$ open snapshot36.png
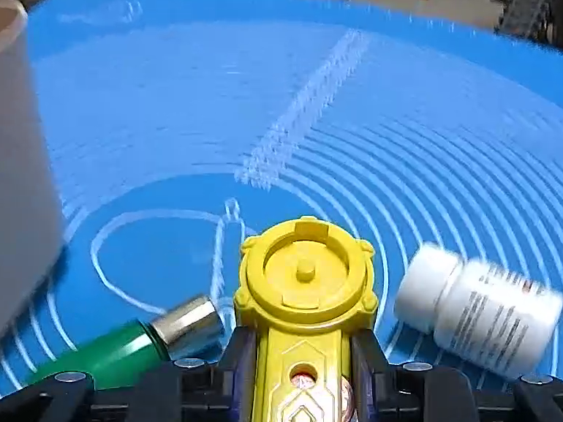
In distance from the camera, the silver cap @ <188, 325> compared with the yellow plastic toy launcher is farther.
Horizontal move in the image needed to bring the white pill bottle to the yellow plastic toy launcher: left.
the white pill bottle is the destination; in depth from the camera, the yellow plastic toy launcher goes farther
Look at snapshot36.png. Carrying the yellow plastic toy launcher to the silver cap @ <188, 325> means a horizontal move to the left in the frame.
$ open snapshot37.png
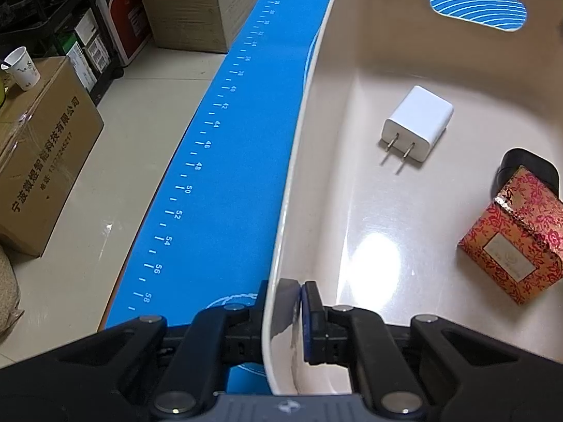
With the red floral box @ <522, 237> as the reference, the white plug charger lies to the left in the picture.
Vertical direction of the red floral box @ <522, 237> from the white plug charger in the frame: down
